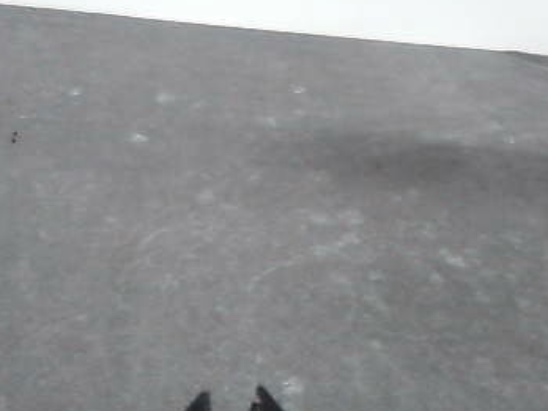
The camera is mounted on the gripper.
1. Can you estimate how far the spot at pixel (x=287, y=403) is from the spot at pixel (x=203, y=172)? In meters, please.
0.195 meters
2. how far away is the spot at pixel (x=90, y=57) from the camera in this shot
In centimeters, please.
58.5 centimeters
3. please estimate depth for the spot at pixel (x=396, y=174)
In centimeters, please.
48.2 centimeters
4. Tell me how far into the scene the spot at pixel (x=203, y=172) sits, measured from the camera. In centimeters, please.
44.2 centimeters
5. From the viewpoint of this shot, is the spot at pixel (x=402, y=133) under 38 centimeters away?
Nope
